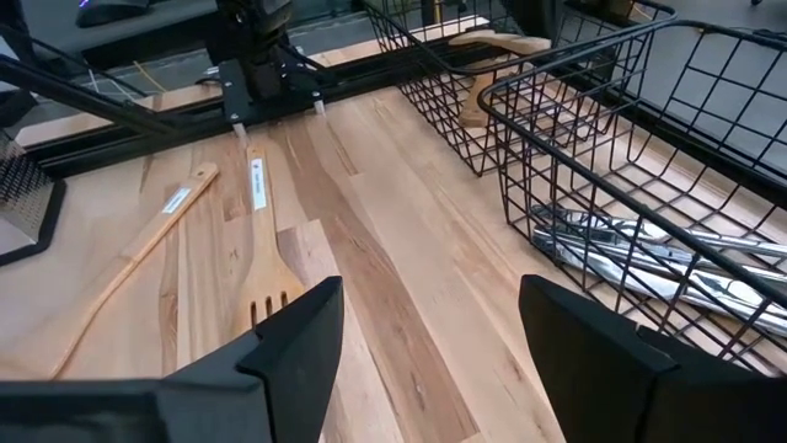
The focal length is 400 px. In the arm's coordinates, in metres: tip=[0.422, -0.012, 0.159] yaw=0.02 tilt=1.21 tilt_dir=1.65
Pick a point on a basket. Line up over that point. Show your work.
Basket: pixel (657, 158)
Going straight down, the gripper lands: below the image
Gap right in the image ≈ 0.222 m
Gap up in the image ≈ 0.272 m
Image right, in the arm's axes = (cos(yaw), sin(yaw)) = (cos(0.02), sin(0.02)) = (1.000, 0.020)
Image up, in the arm's axes = (-sin(yaw), cos(yaw)) = (-0.020, 1.000)
Move = gap right * image right + gap up * image up = 0.222 * (1.000, 0.020) + 0.272 * (-0.020, 1.000) = (0.217, 0.276) m
Target = tip + move = (0.422, -0.012) + (0.217, 0.276) = (0.639, 0.264) m
Distance to move = sqrt(0.217^2 + 0.276^2) = 0.351 m
Lined up already (within 0.02 m)? 0.351 >= 0.02, so no
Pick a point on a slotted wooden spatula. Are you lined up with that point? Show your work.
Slotted wooden spatula: pixel (272, 287)
Going straight down, the gripper lands: below the image
Gap right in the image ≈ -0.138 m
Gap up in the image ≈ 0.134 m
Image right, in the arm's axes = (cos(yaw), sin(yaw)) = (cos(0.02), sin(0.02)) = (1.000, 0.020)
Image up, in the arm's axes = (-sin(yaw), cos(yaw)) = (-0.020, 1.000)
Move = gap right * image right + gap up * image up = -0.138 * (1.000, 0.020) + 0.134 * (-0.020, 1.000) = (-0.141, 0.131) m
Target = tip + move = (0.422, -0.012) + (-0.141, 0.131) = (0.281, 0.119) m
Distance to move = sqrt((-0.141)^2 + 0.131^2) = 0.192 m
Lined up (within 0.02 m)? 0.192 >= 0.02, so no
